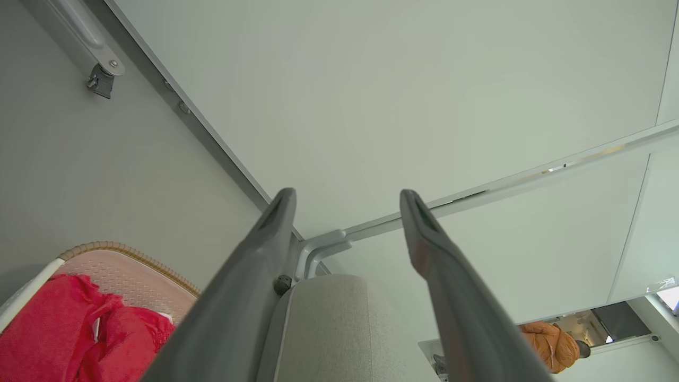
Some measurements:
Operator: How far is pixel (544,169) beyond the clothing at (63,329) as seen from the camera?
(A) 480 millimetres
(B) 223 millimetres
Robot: (A)
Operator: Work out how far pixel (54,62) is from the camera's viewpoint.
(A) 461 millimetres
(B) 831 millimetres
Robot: (A)
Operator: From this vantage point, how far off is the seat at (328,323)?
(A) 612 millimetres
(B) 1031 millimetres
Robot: (A)
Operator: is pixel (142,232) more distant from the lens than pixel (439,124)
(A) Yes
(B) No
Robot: (B)
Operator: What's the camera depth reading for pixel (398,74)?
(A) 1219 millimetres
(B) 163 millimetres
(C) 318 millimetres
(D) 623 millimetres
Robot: (D)
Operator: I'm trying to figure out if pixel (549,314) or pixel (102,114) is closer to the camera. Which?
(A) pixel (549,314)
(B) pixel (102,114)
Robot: (B)
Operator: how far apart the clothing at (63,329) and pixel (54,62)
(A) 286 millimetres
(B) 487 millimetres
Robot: (B)
